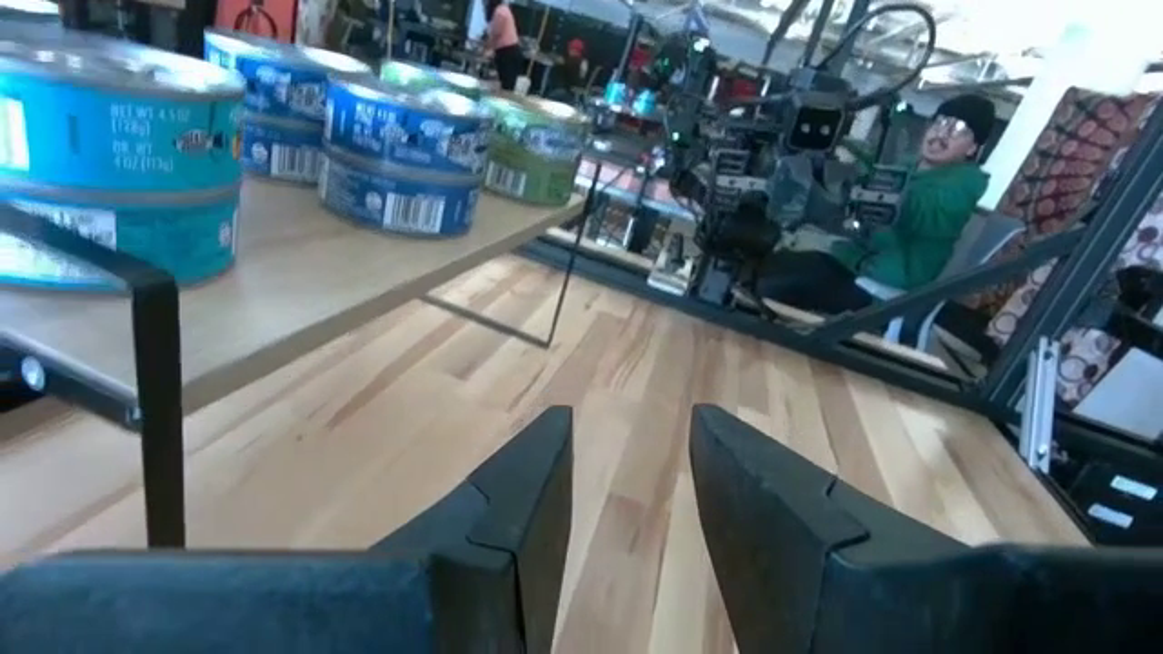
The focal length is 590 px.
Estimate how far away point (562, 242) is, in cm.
78.2
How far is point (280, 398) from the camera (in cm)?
37.3
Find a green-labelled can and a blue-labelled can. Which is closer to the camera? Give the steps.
Green-labelled can: pixel (538, 138), depth ≈ 41.6 cm
Blue-labelled can: pixel (402, 200), depth ≈ 29.4 cm
Depths: 29.4 < 41.6
Answer: blue-labelled can
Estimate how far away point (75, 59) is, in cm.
16.6
